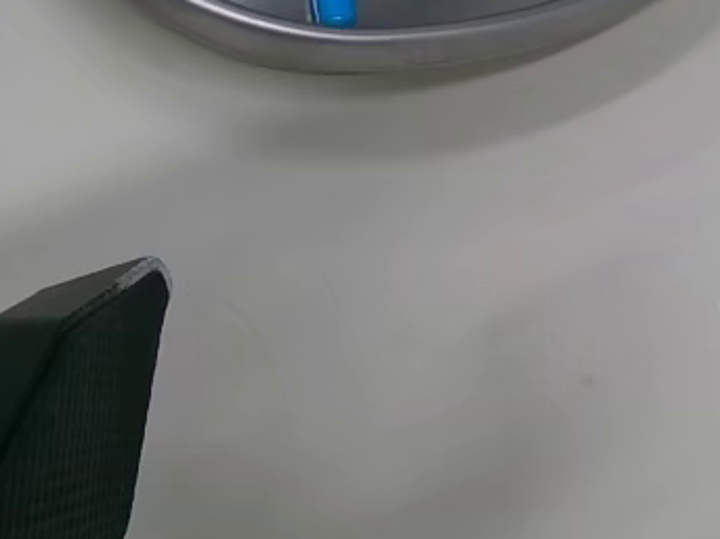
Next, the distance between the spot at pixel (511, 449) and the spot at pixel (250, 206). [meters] roughly 0.061 meters
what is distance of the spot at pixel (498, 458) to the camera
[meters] roughly 0.139 meters
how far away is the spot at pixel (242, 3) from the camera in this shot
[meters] roughly 0.154 meters
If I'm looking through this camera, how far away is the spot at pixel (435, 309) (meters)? roughly 0.147 meters
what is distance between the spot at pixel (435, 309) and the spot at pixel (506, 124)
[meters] roughly 0.041 meters
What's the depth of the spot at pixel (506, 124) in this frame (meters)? roughly 0.160 meters
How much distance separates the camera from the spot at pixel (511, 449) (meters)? roughly 0.140 meters
